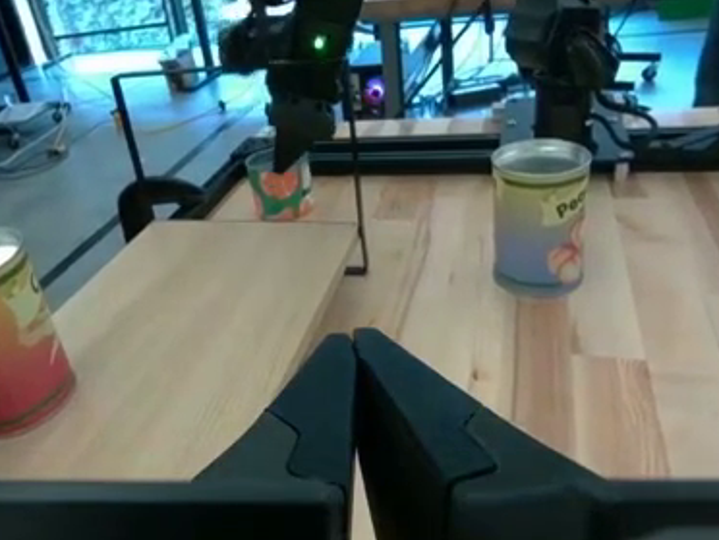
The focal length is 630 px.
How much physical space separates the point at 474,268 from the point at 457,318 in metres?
0.07

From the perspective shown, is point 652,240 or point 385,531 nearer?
point 385,531

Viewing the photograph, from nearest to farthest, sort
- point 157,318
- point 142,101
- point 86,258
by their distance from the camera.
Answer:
point 157,318 → point 86,258 → point 142,101

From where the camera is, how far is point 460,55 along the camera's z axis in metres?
3.15

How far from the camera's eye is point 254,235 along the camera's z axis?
525 mm

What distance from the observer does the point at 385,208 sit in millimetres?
642

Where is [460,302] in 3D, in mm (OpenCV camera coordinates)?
(76, 25, 491)

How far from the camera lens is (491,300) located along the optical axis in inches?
19.31

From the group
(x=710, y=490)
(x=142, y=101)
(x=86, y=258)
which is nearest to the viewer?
(x=710, y=490)

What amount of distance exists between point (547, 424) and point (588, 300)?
134 mm

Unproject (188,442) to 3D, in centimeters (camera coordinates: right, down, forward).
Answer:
(-9.1, 9.1, 32.8)

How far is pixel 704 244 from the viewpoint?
1.740 feet

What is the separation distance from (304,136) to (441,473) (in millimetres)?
471

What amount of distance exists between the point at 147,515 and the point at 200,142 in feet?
11.15

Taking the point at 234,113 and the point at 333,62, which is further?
the point at 234,113

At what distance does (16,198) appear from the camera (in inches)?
115.94

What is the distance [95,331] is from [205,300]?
80 mm

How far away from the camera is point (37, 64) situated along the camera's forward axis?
432.6cm

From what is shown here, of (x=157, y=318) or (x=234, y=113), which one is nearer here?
(x=157, y=318)

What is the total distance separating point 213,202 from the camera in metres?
0.68

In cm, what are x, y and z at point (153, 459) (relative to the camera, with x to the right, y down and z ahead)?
(-10.7, 9.9, 31.9)

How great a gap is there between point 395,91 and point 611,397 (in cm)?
185.4

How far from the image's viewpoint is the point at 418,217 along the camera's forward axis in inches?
24.32
